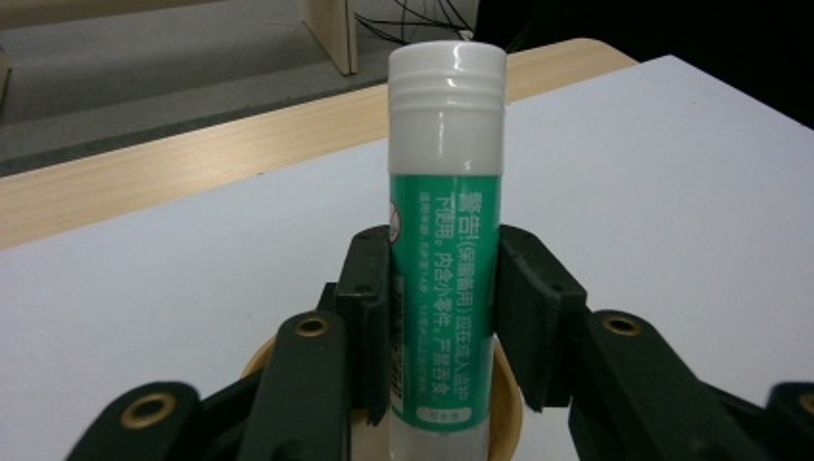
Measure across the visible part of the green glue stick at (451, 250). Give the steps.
Physical size ≈ 2.2 cm
Endpoints: (392, 250), (496, 250)
Apparent size = 496 − 392 = 104 px
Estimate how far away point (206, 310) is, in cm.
20.8
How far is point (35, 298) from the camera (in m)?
0.208
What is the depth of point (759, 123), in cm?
33.7
